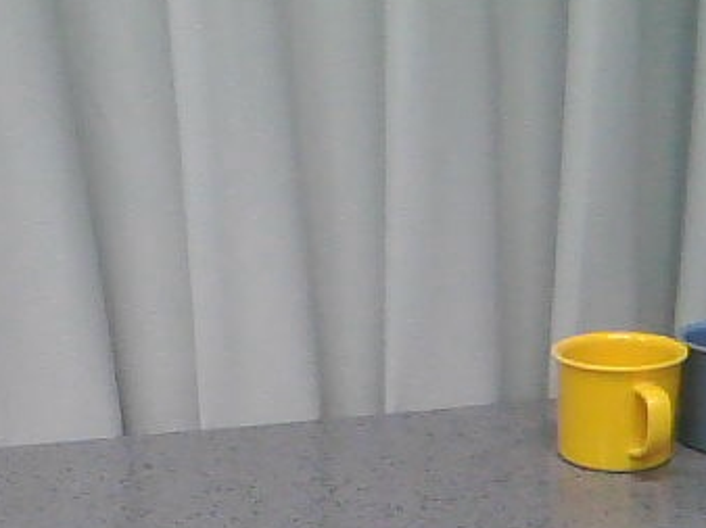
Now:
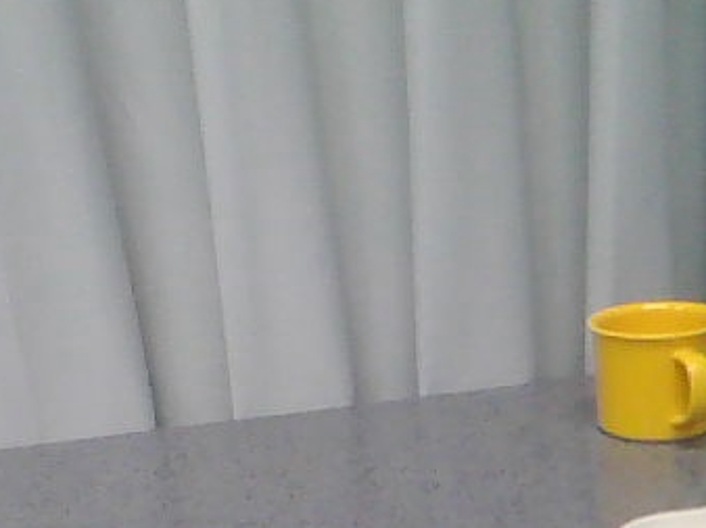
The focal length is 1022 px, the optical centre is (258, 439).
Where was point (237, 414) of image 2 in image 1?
[204, 423]
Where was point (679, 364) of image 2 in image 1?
[639, 396]
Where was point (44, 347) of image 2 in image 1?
[12, 349]
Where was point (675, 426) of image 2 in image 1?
[632, 458]
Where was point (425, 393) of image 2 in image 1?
[390, 410]
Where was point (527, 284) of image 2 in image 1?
[495, 306]
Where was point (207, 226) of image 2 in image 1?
[181, 235]
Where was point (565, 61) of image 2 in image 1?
[541, 88]
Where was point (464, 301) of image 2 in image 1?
[433, 320]
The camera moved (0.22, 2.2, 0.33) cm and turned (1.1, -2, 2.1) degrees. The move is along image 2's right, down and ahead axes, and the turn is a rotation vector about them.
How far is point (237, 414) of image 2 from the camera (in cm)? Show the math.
Same point in image 1: (204, 423)
Lens distortion: small
Corrected for the turn = (204, 423) rotated by (-1.1, 2, -2.1) degrees = (240, 444)
Shift in y = 444 - 414 = 30 px
Pixels from centre = 444 - 439 = 5 px
Depth = (focal length · move down - pixels from centre · move ahead) / shift = (1022 · 2.2 - 5 · 0.33) / 30 = (2248.4 - 1.65) / 30 = 2246.75 / 30 = 74.9 cm
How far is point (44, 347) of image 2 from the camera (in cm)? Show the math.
Same point in image 1: (12, 349)
Lens distortion: small
Corrected for the turn = (12, 349) rotated by (-1.1, 2, -2.1) degrees = (47, 378)
Shift in y = 378 - 347 = 31 px
Pixels from centre = 378 - 439 = -61 px
Depth = (focal length · move down - pixels from centre · move ahead) / shift = (1022 · 2.2 - (-61) · 0.33) / 31 = (2248.4 - (-20.13)) / 31 = 2268.53 / 31 = 73.2 cm
